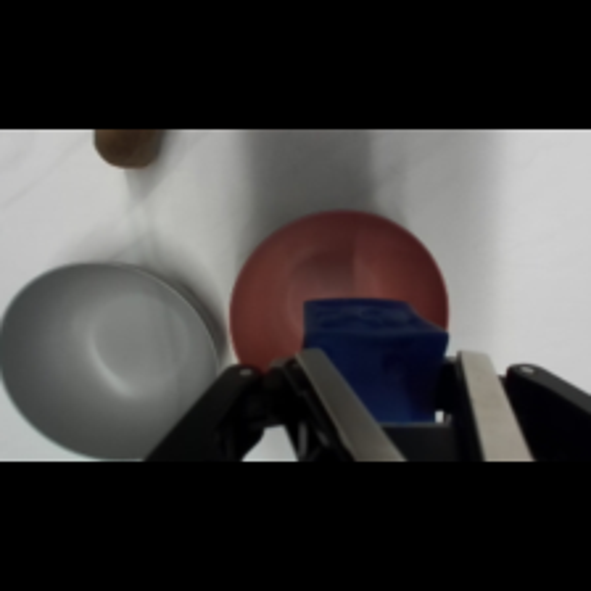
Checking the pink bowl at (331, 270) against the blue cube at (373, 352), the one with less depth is the blue cube.
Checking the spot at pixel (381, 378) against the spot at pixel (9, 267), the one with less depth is the spot at pixel (381, 378).
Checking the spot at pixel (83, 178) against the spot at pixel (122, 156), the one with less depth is the spot at pixel (122, 156).
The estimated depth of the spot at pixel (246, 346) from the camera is twenty-seven centimetres.
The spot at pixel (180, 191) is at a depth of twenty-eight centimetres.
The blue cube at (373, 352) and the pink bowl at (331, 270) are eighteen centimetres apart.
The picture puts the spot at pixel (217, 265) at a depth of thirty centimetres.
